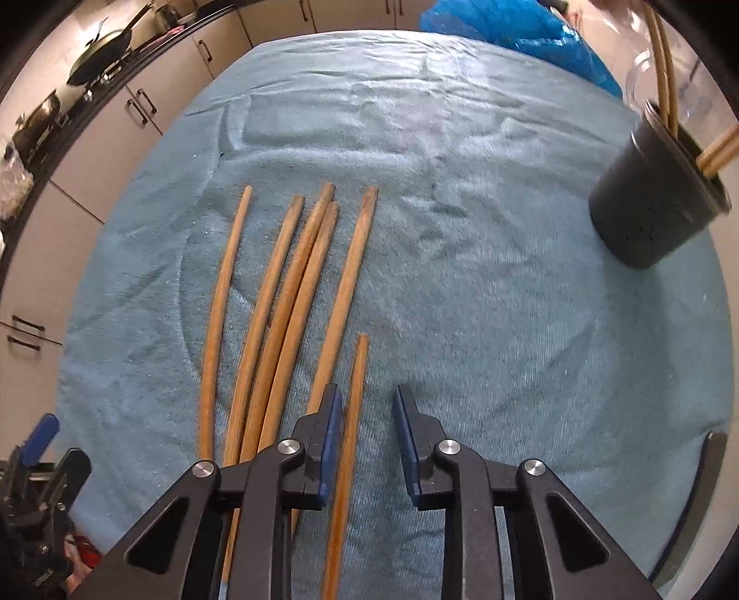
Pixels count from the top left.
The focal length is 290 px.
Query: Tell me if pixel (389, 255) is beyond 0.07 m from the camera. (Y/N)
Result: Y
Query: Tell me if the shorter-looking chopstick near (357, 383) is beyond 0.2 m from the camera. (Y/N)
Result: N
Query: Tell me if pixel (174, 219) is beyond 0.08 m from the camera. (Y/N)
Result: Y
Query: Tell me if pixel (178, 314) is beyond 0.21 m from the camera. (Y/N)
Result: N
Query: Tell me if pixel (247, 96) is beyond 0.13 m from the camera. (Y/N)
Result: Y
Query: Tell me if pixel (467, 227) is beyond 0.2 m from the camera. (Y/N)
Result: N
Query: For this image, determine the depth of pixel (145, 429).
Result: 0.13 m
Query: What is the depth value of pixel (378, 394)?
Result: 0.13 m
